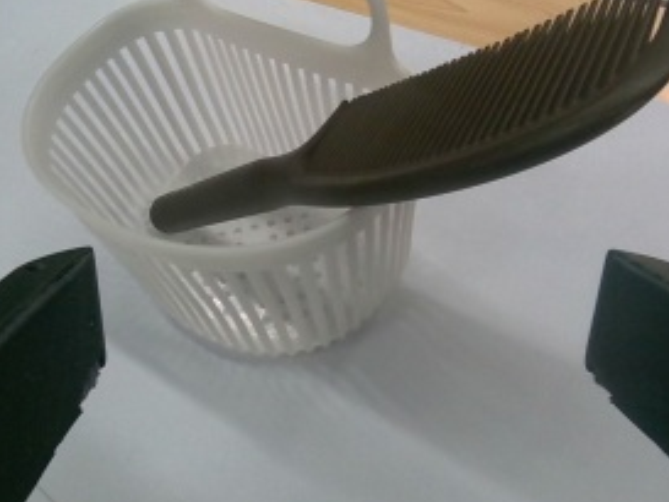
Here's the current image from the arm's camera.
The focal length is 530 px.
- the comb at (464,116) z-depth (mm): 122
- depth at the basket at (145,123) (mm): 234
- the comb at (464,116)–the basket at (145,123) distance (mm): 162
- farther from camera (point (290,84) vs point (437,47)): point (437,47)
- point (638,118) distance from lens (mm): 264
- camera depth of point (211,128) (mm): 257
